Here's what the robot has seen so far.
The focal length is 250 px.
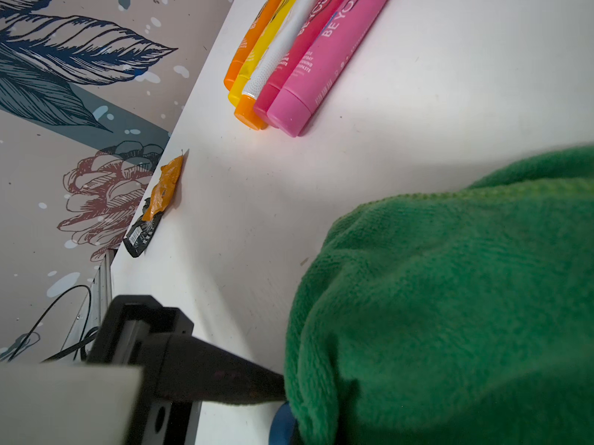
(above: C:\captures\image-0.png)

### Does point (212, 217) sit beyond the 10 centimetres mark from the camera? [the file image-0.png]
Yes.

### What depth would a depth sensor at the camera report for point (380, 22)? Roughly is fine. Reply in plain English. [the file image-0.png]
Point (380, 22) sits about 17 centimetres away.

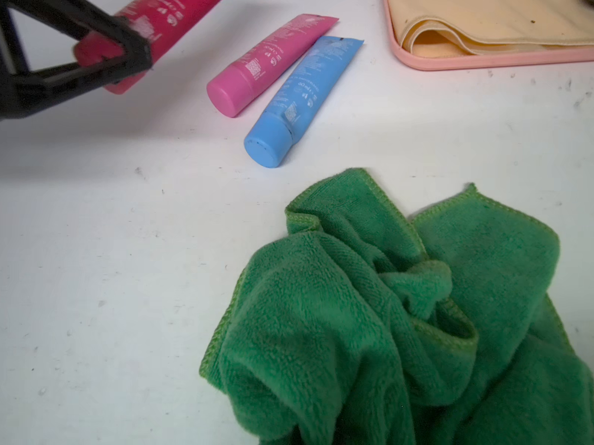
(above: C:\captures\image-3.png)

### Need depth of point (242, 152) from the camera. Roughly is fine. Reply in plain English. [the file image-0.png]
Roughly 27 centimetres.

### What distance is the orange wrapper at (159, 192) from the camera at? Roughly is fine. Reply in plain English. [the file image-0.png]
That's 37 centimetres.

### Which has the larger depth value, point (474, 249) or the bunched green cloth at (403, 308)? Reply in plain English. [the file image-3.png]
Point (474, 249) lies farther out.

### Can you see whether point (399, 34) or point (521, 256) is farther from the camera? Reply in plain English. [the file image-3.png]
The more distant is point (399, 34).

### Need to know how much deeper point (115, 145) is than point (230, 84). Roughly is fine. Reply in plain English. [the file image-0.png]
Approximately 24 centimetres.

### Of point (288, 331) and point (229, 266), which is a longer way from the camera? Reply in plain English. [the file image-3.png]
Point (229, 266), I'd say.

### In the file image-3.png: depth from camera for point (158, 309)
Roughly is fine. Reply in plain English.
Its depth is about 16 centimetres.

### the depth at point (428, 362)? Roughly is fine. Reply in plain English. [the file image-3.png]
Around 10 centimetres.

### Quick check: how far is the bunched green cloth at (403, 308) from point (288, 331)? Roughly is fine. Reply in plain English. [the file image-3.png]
Straight line: 5 centimetres.

